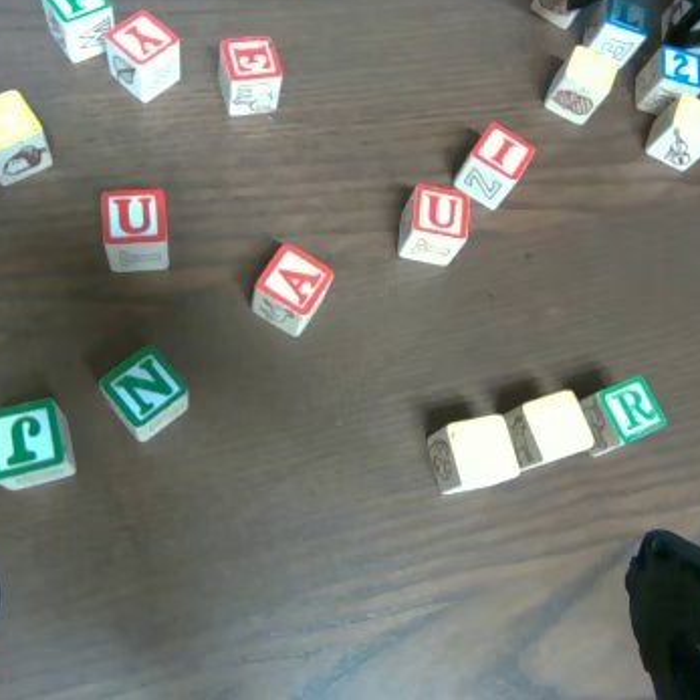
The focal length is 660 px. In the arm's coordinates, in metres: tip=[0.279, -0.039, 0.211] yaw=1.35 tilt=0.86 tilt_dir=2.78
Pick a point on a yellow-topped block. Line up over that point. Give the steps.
Yellow-topped block: pixel (1, 118)
Spot straight below the gripper: (224, 596)
Offset right in the picture ≈ -0.124 m
Offset up in the picture ≈ 0.219 m
Picture right, in the arm's axes = (cos(yaw), sin(yaw)) = (cos(1.35), sin(1.35)) = (0.219, 0.976)
Picture up, in the arm's axes = (-sin(yaw), cos(yaw)) = (-0.976, 0.219)
Move = offset right × picture right + offset up × picture up = -0.124 × (0.219, 0.976) + 0.219 × (-0.976, 0.219) = (-0.241, -0.073) m
Goal = tip + move = (0.279, -0.039) + (-0.241, -0.073) = (0.038, -0.112) m
Distance to move = √((-0.241)² + (-0.073)²) = 0.252 m
Lined up already (within 0.02 m)? 0.252 ≥ 0.02, so no
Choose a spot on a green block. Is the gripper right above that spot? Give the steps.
Green block: pixel (144, 388)
Spot straight below the gripper: (224, 596)
Offset right in the picture ≈ -0.041 m
Offset up in the picture ≈ 0.084 m
Picture right, in the arm's axes = (cos(yaw), sin(yaw)) = (cos(1.35), sin(1.35)) = (0.219, 0.976)
Picture up, in the arm's axes = (-sin(yaw), cos(yaw)) = (-0.976, 0.219)
Move = offset right × picture right + offset up × picture up = -0.041 × (0.219, 0.976) + 0.084 × (-0.976, 0.219) = (-0.091, -0.022) m
Goal = tip + move = (0.279, -0.039) + (-0.091, -0.022) = (0.188, -0.061) m
Distance to move = √((-0.091)² + (-0.022)²) = 0.094 m
Lined up (within 0.02 m)? 0.094 ≥ 0.02, so no
